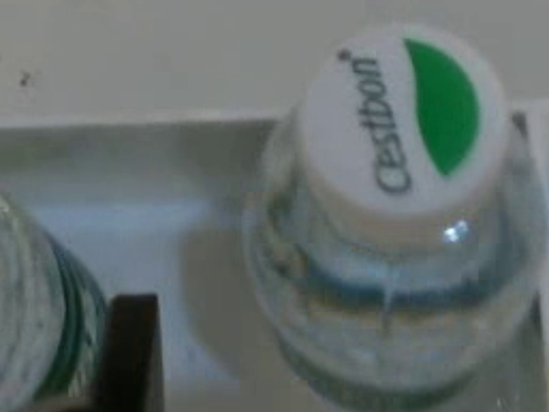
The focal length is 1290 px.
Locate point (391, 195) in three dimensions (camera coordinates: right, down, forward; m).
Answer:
(0.017, -0.002, 0.191)

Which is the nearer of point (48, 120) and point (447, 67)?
point (447, 67)

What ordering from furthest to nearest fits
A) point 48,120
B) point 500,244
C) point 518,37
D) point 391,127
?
point 518,37 → point 48,120 → point 500,244 → point 391,127

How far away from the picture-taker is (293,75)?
0.39 metres

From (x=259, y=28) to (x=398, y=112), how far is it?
21.0cm

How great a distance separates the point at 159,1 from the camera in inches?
15.89

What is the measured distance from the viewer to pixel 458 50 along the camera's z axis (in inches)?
7.74

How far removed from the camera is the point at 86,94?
397 mm

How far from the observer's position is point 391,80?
0.20 meters

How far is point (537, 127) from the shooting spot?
31.0cm

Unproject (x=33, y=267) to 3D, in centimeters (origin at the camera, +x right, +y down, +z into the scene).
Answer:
(-4.9, 1.3, 26.3)

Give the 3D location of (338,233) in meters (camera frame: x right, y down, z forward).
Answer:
(0.010, 0.004, 0.206)

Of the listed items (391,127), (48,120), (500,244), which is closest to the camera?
(391,127)

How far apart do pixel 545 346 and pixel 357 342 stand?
6.4 centimetres

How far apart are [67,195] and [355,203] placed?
0.20 m

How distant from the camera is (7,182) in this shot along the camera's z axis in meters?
0.36

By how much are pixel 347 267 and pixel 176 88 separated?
0.614 feet

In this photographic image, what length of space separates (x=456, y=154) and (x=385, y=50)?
20 millimetres

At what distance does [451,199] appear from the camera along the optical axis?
191 millimetres

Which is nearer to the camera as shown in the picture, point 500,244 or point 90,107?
point 500,244

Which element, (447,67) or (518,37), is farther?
(518,37)

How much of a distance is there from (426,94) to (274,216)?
0.05 m

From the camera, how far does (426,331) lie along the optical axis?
9.47 inches
